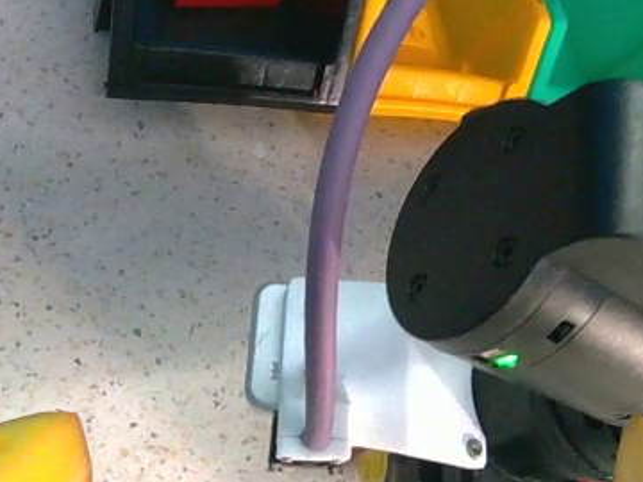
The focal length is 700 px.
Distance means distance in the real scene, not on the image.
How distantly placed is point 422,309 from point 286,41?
0.29m

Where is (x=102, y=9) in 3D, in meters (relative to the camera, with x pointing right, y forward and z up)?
(-0.111, 0.348, 0.117)

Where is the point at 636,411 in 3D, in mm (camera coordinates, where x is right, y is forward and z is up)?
(70, 155, -38)

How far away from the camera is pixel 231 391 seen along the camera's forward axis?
324mm

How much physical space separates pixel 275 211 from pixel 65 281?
4.34 inches

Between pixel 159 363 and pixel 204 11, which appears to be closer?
pixel 159 363

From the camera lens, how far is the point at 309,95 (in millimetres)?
358

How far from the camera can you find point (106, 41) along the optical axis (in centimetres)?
35.9

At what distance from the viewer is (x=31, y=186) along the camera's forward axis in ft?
1.04

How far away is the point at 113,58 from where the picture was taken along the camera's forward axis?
0.31 m

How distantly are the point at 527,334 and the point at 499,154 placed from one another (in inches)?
1.51

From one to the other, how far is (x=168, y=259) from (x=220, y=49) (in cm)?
10.4

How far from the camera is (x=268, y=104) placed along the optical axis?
35.5 cm

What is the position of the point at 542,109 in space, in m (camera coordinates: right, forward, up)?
(0.045, 0.139, 0.027)

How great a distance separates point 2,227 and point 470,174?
0.759 ft

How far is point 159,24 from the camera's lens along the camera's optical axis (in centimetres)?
37.3

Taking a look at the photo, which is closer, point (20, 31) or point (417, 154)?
point (20, 31)

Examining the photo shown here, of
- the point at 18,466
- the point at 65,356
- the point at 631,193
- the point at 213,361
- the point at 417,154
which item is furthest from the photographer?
the point at 417,154

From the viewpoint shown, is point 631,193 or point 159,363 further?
point 159,363

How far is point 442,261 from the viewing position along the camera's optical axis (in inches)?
5.93

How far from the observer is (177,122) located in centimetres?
36.0

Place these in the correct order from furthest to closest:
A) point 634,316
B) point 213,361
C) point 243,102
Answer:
point 243,102 → point 213,361 → point 634,316

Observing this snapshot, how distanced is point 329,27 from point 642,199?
26.7 cm
